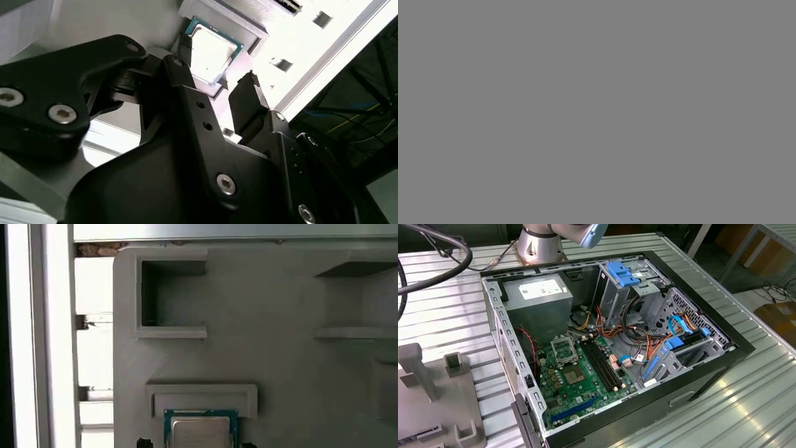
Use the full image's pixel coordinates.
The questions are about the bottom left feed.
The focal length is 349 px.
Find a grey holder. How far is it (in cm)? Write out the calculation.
Pixel: (203, 396)
Edges: (148, 401), (257, 401)
Size in the image = 257 - 148 = 109 px
Actual size ≈ 5.5 cm
Distance = focal length × actual size / size in the image = 349 × 5.5 / 109 = 17.6 cm
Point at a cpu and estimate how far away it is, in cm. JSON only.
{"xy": [201, 447], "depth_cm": 17.6}
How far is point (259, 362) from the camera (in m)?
0.19
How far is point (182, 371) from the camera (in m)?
0.19
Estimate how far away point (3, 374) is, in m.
1.02
